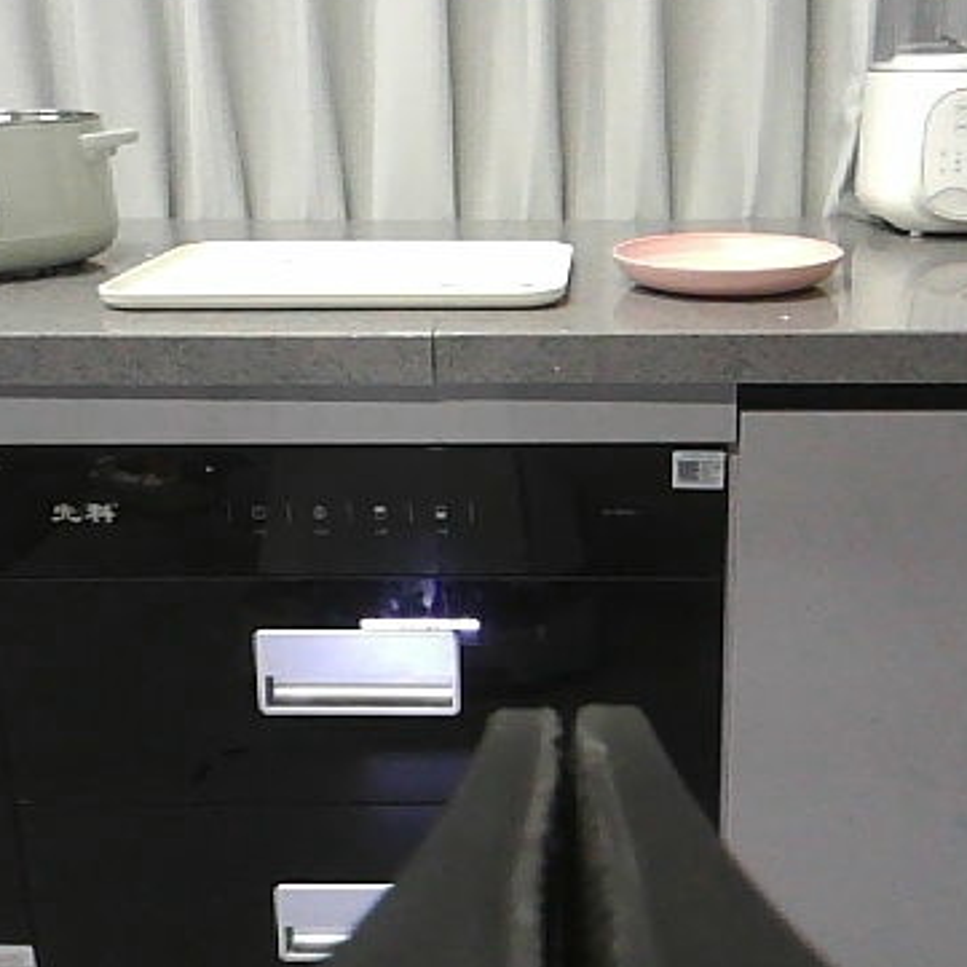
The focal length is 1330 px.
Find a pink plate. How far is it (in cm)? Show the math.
Position in the image: (751, 274)
Endpoints: (622, 265), (834, 265)
Size in the image = 834 − 622 = 212 px
Real size ≈ 17.1 cm
Depth = focal length × real size ÷ size in the image = 1330 × 17.1 ÷ 212 = 107.3 cm
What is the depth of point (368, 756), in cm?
110.3
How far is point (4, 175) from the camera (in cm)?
114.3
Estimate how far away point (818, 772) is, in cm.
108.9
